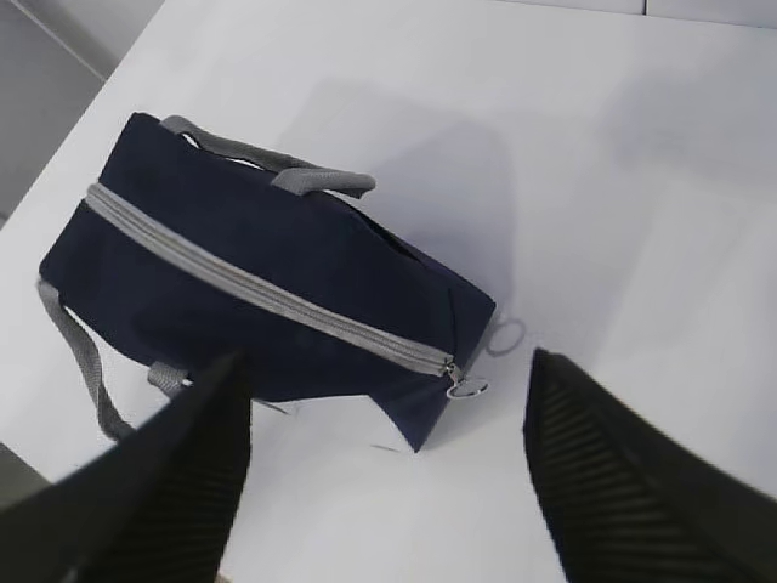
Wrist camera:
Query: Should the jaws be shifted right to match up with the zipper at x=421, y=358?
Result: Yes.
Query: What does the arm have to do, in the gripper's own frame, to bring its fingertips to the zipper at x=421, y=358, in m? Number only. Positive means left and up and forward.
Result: [-0.024, -0.112, +0.186]
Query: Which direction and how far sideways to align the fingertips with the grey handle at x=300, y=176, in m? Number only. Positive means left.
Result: +0.041
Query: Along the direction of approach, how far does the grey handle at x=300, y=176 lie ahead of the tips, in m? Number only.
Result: 0.207
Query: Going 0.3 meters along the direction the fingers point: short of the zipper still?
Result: No.
